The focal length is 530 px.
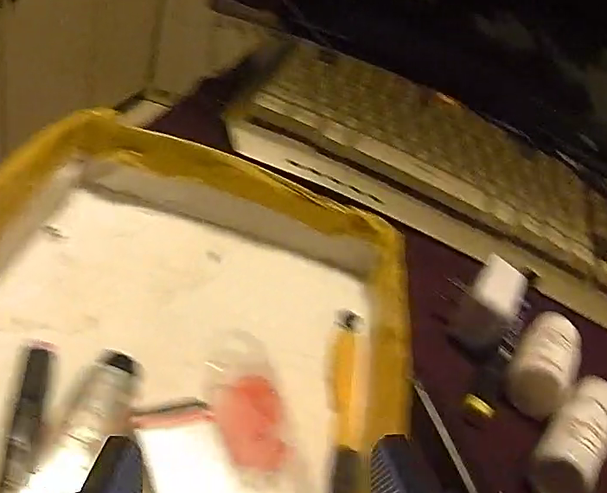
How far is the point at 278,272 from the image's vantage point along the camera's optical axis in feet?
0.915

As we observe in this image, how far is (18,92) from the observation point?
1108 mm

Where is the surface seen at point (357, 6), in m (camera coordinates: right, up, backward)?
(0.047, 0.200, -0.411)

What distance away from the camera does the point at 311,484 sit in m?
0.194

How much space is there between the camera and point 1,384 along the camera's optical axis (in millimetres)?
180

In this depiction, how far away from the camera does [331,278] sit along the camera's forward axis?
0.942 ft

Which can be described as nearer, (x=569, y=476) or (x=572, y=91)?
(x=569, y=476)

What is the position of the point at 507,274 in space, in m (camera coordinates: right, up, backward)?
(0.114, -0.013, -0.284)

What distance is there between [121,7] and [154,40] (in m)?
0.276

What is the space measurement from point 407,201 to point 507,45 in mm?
174

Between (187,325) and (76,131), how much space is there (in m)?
0.116

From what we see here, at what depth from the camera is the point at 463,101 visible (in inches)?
17.61

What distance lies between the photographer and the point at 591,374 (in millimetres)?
303

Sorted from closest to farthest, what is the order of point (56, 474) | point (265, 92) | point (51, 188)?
point (56, 474), point (51, 188), point (265, 92)

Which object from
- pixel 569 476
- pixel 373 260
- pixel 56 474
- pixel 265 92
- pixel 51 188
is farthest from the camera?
pixel 265 92

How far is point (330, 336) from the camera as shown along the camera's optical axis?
0.841ft

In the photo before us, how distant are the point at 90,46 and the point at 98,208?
49.57 inches

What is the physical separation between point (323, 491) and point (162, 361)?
0.283ft

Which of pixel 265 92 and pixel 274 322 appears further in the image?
pixel 265 92

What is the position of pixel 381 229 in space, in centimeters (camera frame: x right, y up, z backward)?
(4.1, 0.9, -27.9)

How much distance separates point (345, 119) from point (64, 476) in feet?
1.004

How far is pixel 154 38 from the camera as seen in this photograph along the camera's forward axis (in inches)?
64.15

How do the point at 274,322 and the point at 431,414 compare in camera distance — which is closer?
the point at 431,414
